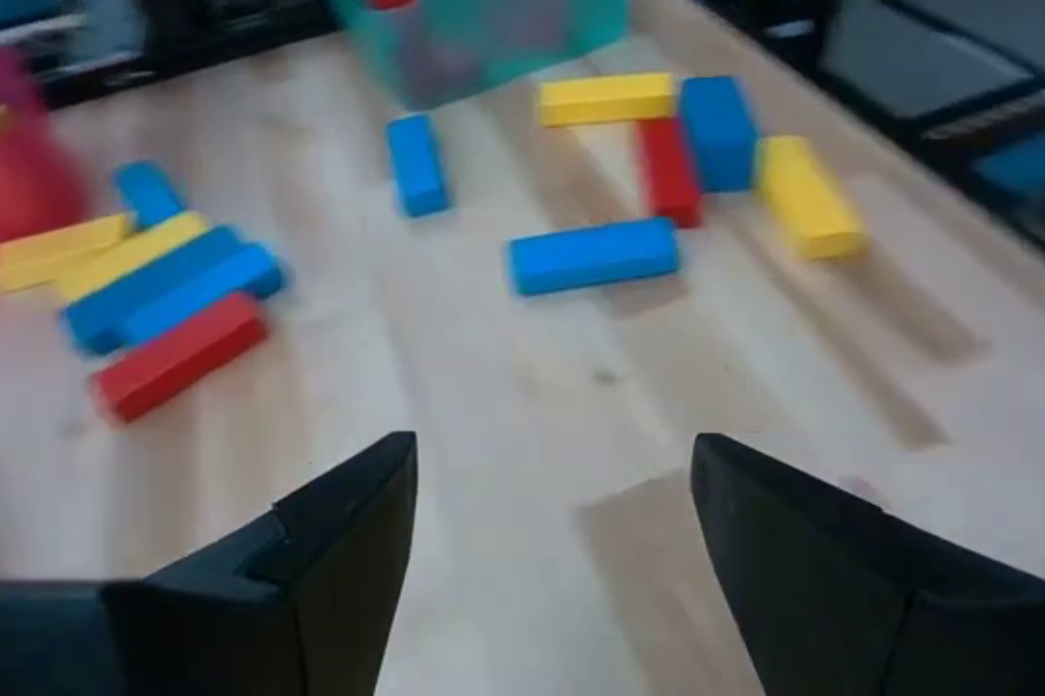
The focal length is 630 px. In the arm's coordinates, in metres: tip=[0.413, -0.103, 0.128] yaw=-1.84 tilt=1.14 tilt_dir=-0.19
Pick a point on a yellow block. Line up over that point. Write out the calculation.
Yellow block: at (827, 232)
Spot straight below the gripper: (603, 675)
Gap right in the picture ≈ 0.117 m
Gap up in the picture ≈ 0.164 m
Picture right, in the arm's axes = (cos(yaw), sin(yaw)) = (cos(-1.84), sin(-1.84)) = (-0.266, -0.964)
Picture up, in the arm's axes = (-sin(yaw), cos(yaw)) = (0.964, -0.266)
Move = gap right × picture right + gap up × picture up = 0.117 × (-0.266, -0.964) + 0.164 × (0.964, -0.266) = (0.127, -0.156) m
Goal = tip + move = (0.413, -0.103) + (0.127, -0.156) = (0.540, -0.259) m
Distance to move = √(0.127² + (-0.156)²) = 0.201 m
Lined up before moving (within 0.02 m)? 0.201 ≥ 0.02, so no
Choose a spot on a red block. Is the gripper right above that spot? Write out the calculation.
Red block: at (208, 341)
Spot straight below the gripper: (603, 675)
Gap right in the picture ≈ -0.157 m
Gap up in the picture ≈ 0.135 m
Picture right, in the arm's axes = (cos(yaw), sin(yaw)) = (cos(-1.84), sin(-1.84)) = (-0.266, -0.964)
Picture up, in the arm's axes = (-sin(yaw), cos(yaw)) = (0.964, -0.266)
Move = gap right × picture right + gap up × picture up = -0.157 × (-0.266, -0.964) + 0.135 × (0.964, -0.266) = (0.172, 0.115) m
Goal = tip + move = (0.413, -0.103) + (0.172, 0.115) = (0.585, 0.012) m
Distance to move = √(0.172² + 0.115²) = 0.207 m
Lined up (within 0.02 m)? 0.207 ≥ 0.02, so no
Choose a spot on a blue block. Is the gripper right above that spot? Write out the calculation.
Blue block: at (585, 258)
Spot straight below the gripper: (603, 675)
Gap right in the picture ≈ 0.012 m (as if seen from straight overhead; perspective puts the point's pixel left of the landing spot)
Gap up in the picture ≈ 0.164 m
Picture right, in the arm's axes = (cos(yaw), sin(yaw)) = (cos(-1.84), sin(-1.84)) = (-0.266, -0.964)
Picture up, in the arm's axes = (-sin(yaw), cos(yaw)) = (0.964, -0.266)
Move = gap right × picture right + gap up × picture up = 0.012 × (-0.266, -0.964) + 0.164 × (0.964, -0.266) = (0.155, -0.055) m
Goal = tip + move = (0.413, -0.103) + (0.155, -0.055) = (0.568, -0.158) m
Distance to move = √(0.155² + (-0.055)²) = 0.164 m
Lined up (within 0.02 m)? 0.164 ≥ 0.02, so no
